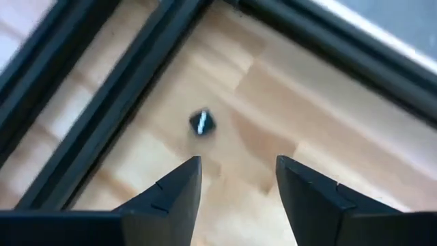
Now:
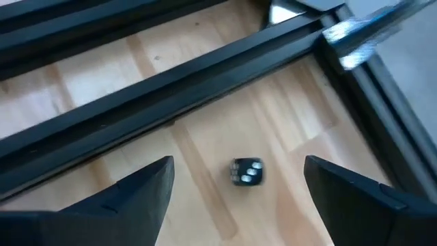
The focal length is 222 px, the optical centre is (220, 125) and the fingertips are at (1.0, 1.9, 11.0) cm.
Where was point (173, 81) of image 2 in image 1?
[110, 89]
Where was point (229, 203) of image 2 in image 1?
[205, 151]
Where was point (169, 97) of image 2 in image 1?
[115, 101]
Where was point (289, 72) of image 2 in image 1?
[205, 25]
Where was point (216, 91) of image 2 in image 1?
[144, 78]
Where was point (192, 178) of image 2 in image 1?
[168, 148]
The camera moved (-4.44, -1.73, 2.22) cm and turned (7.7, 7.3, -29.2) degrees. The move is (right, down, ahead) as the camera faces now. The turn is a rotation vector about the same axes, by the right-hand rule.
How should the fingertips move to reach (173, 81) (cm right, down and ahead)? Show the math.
Match in image 1: (110, 89)
Lens distortion: small
Without the rotation = (110, 89) rotated by (-7.7, -7.3, 29.2) degrees = (104, 59)
Parallax in x = 104 − 173 = -69 px
Pixels from centre = 104 − 220 = -116 px
Depth = (focal length × move right − pixels from centre × move ahead) / parallax = (222 × (-4.44) − (-116) × 2.22) / (-69) = (-985.68 − (-257.52)) / (-69) = -728.16 / (-69) = 10.6 cm
Right of the camera = (x − centre x) × depth / focal length = (173 − 220) × 10.6 / 222 = -2.2 cm
Down from the camera = (y − centre y) × depth / focal length = (81 − 125) × 10.6 / 222 = -2.1 cm
From the fingertips = (right, down, depth) − fingertips = (-2.2, -2.1, 10.6) − (1.0, 1.9, 11.0) = (-3.2, -4.0, -0.4) cm
If I closed now, would that point be between the fingertips? no
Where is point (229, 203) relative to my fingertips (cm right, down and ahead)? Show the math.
Match in image 1: (205, 151)
Lens distortion: small
Without the rotation = (205, 151) rotated by (-7.7, -7.3, 29.2) degrees = (158, 163)
Parallax in x = 158 − 229 = -71 px
Pixels from centre = 158 − 220 = -62 px
Depth = (focal length × move right − pixels from centre × move ahead) / parallax = (222 × (-4.44) − (-62) × 2.22) / (-71) = (-985.68 − (-137.64)) / (-71) = -848.04 / (-71) = 11.9 cm
Right of the camera = (x − centre x) × depth / focal length = (229 − 220) × 11.9 / 222 = 0.5 cm
Down from the camera = (y − centre y) × depth / focal length = (203 − 125) × 11.9 / 222 = 4.2 cm
From the fingertips = (right, down, depth) − fingertips = (0.5, 4.2, 11.9) − (1.0, 1.9, 11.0) = (-0.5, 2.3, 0.9) cm
If I closed now, would that point be between the fingertips? no
